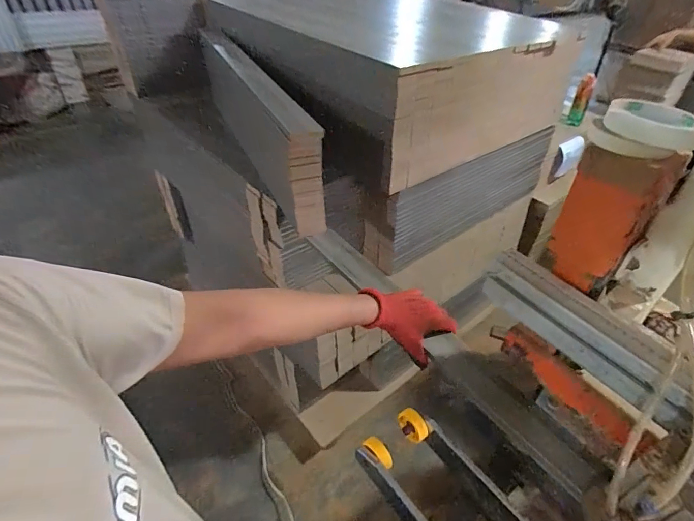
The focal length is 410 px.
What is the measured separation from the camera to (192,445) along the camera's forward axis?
60.17 inches

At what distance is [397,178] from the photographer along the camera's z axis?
0.998m

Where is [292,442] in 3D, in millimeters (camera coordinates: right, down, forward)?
(-194, 673, 1531)

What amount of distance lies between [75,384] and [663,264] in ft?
1.886

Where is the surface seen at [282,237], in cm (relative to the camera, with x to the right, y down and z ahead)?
(-15.7, -5.8, 105.0)

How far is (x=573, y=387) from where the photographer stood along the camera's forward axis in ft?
1.645

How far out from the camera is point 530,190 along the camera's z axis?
65.11 inches

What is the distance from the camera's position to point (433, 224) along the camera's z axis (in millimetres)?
1189

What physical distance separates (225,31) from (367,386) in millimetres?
1292

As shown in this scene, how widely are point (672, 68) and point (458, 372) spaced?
213.5 centimetres

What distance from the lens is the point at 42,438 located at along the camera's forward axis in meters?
0.247

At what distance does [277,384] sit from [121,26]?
4.405 ft

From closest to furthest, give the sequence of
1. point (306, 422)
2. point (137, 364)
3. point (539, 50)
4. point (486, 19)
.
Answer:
1. point (137, 364)
2. point (539, 50)
3. point (306, 422)
4. point (486, 19)

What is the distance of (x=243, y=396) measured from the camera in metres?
1.561

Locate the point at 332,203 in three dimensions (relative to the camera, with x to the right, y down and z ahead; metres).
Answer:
(-0.035, -0.152, 1.100)

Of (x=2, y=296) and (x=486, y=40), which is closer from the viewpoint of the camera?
(x=2, y=296)

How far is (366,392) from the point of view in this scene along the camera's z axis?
5.222ft

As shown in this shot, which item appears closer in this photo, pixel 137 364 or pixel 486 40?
pixel 137 364

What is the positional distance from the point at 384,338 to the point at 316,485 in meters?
0.581

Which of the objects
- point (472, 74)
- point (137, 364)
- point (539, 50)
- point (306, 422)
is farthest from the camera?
point (306, 422)

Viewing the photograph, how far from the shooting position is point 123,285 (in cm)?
37.3

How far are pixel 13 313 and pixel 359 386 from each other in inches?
56.77

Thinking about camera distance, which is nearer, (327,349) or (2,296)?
(2,296)
